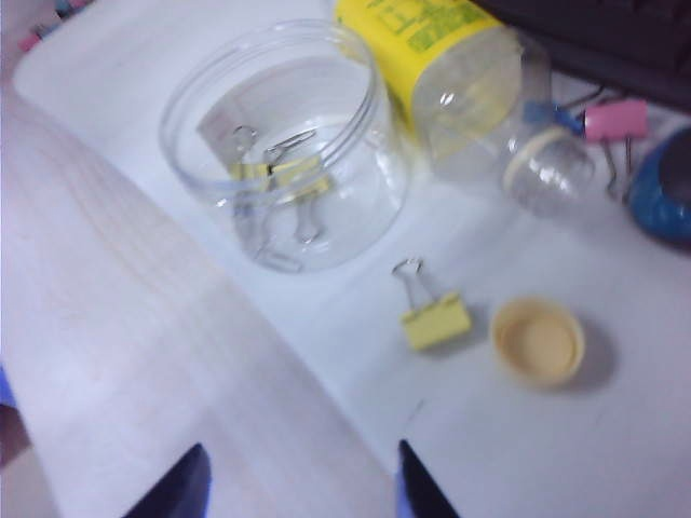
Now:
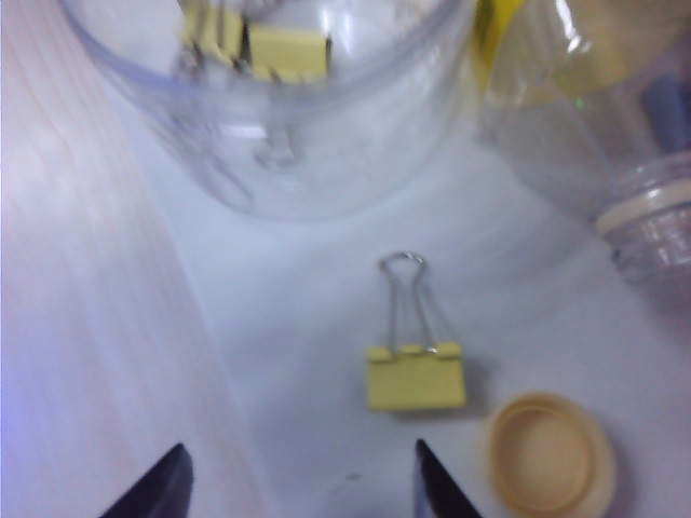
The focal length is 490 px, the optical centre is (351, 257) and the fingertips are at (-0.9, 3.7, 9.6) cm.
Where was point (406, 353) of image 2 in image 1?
[423, 308]
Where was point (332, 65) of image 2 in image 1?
[321, 161]
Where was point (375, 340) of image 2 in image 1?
[403, 311]
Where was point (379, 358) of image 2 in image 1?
[407, 317]
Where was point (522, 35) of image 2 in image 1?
[416, 106]
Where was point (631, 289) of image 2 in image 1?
[551, 224]
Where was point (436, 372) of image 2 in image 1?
[446, 313]
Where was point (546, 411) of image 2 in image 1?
[529, 314]
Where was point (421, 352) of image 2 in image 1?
[433, 304]
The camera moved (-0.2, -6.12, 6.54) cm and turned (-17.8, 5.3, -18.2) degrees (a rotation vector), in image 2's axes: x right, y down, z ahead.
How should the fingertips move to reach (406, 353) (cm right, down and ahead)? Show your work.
Same point in image 1: (423, 308)
Lens distortion: small
Corrected for the turn = (423, 308) rotated by (17.8, -5.3, 18.2) degrees = (383, 170)
Disparity in y = 170 - 353 = -183 px
Pixels from centre = 170 - 257 = -87 px
Depth = (focal length * move down - pixels from centre * move ahead) / disparity = (490 * (-6.12) - (-87) * 6.54) / (-183) = (-2998.8 - (-568.98)) / (-183) = -2429.82 / (-183) = 13.3 cm
Right of the camera = (x - centre x) * depth / focal length = (406 - 351) * 13.3 / 490 = 1.5 cm
Down from the camera = (y - centre y) * depth / focal length = (353 - 257) * 13.3 / 490 = 2.6 cm
Offset = (right, down, depth) - fingertips = (1.5, 2.6, 13.3) - (-0.9, 3.7, 9.6) = (2.4, -1.1, 3.7) cm
Between the fingers? no
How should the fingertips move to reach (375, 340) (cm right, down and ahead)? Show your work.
Same point in image 1: (403, 311)
Lens distortion: small
Corrected for the turn = (403, 311) rotated by (17.8, -5.3, 18.2) degrees = (363, 166)
Disparity in y = 166 - 340 = -174 px
Pixels from centre = 166 - 257 = -91 px
Depth = (focal length * move down - pixels from centre * move ahead) / disparity = (490 * (-6.12) - (-91) * 6.54) / (-174) = (-2998.8 - (-595.14)) / (-174) = -2403.66 / (-174) = 13.8 cm
Right of the camera = (x - centre x) * depth / focal length = (375 - 351) * 13.8 / 490 = 0.7 cm
Down from the camera = (y - centre y) * depth / focal length = (340 - 257) * 13.8 / 490 = 2.3 cm
Offset = (right, down, depth) - fingertips = (0.7, 2.3, 13.8) - (-0.9, 3.7, 9.6) = (1.6, -1.4, 4.2) cm
Between the fingers? no
